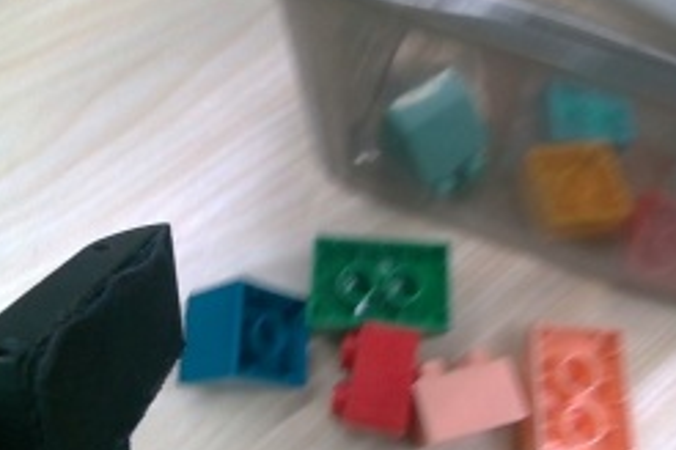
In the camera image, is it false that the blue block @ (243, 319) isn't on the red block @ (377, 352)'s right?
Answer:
No
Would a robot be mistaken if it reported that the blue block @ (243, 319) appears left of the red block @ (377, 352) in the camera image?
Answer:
No
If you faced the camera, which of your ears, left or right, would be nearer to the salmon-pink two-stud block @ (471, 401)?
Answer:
Left
